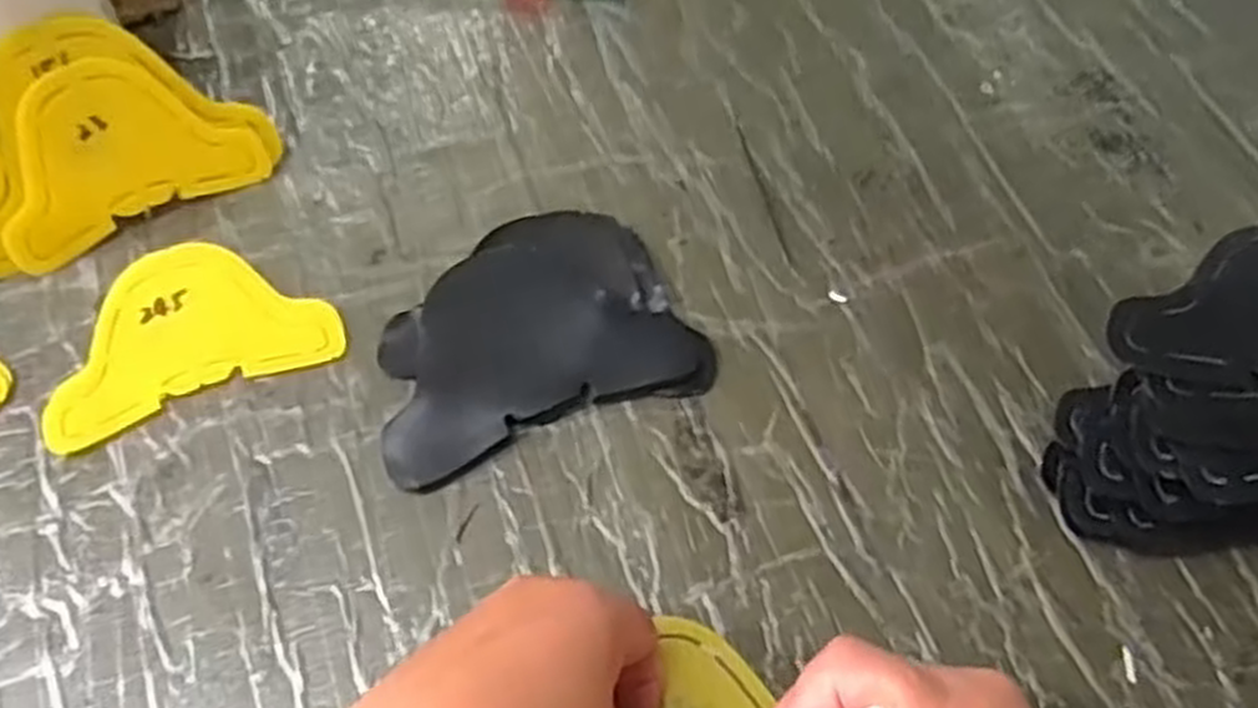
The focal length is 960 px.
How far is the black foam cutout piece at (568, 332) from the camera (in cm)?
44.7
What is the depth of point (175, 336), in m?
0.440
